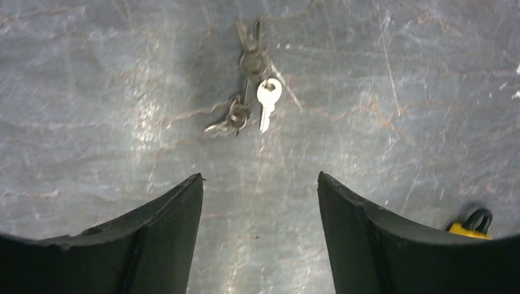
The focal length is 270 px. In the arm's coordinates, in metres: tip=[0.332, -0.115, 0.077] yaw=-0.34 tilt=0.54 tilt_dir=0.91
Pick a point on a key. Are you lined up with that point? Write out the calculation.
Key: pixel (270, 88)
Where the gripper would land: (245, 140)
Offset right in the picture ≈ 0.018 m
Offset up in the picture ≈ 0.041 m
Picture right, in the arm's axes = (cos(yaw), sin(yaw)) = (cos(-0.34), sin(-0.34)) = (0.943, -0.333)
Picture up, in the arm's axes = (-sin(yaw), cos(yaw)) = (0.333, 0.943)
Move = offset right · picture right + offset up · picture up = 0.018 · (0.943, -0.333) + 0.041 · (0.333, 0.943) = (0.031, 0.033) m
Goal = tip + move = (0.332, -0.115) + (0.031, 0.033) = (0.363, -0.082) m
Length of the move = √(0.031² + 0.033²) = 0.045 m
Lined up (within 0.02 m)? 0.045 ≥ 0.02, so no
